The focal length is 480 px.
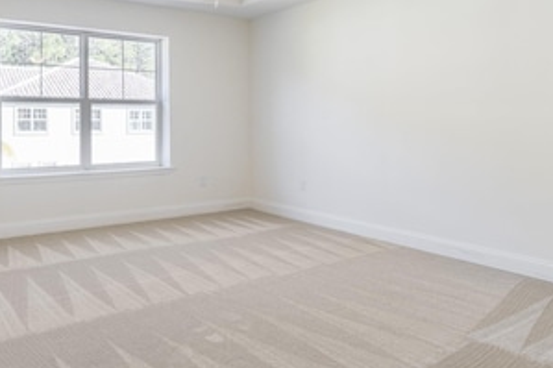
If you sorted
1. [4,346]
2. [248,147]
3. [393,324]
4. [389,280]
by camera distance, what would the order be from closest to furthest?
[4,346] → [393,324] → [389,280] → [248,147]

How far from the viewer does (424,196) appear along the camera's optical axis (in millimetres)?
4276

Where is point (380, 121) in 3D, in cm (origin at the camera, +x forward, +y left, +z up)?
(450, -90, 60)

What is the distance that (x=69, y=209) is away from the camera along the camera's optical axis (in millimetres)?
4515

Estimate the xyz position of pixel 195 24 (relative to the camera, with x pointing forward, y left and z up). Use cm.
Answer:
(518, 95, 182)

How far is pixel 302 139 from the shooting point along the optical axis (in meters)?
5.23

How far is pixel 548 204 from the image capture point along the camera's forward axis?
362 centimetres

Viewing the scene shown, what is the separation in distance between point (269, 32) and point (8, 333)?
4.20 meters

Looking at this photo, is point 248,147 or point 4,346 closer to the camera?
point 4,346

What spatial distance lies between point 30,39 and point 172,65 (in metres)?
1.51

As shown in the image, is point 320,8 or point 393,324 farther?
point 320,8

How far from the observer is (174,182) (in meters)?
5.28

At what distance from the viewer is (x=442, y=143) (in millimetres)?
4098

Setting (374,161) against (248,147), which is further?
(248,147)

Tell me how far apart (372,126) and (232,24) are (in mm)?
2169

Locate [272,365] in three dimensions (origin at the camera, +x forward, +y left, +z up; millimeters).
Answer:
(2257, 42, -787)

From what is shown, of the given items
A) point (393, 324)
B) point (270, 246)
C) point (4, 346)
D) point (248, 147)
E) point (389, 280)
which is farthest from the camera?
point (248, 147)

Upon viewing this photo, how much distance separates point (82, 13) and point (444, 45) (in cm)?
332

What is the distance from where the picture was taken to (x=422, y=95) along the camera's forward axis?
4.17 meters

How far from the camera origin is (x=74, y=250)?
383 centimetres

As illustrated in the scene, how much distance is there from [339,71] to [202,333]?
3093 mm

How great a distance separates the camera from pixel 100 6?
14.6 feet

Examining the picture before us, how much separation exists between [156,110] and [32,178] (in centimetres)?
156
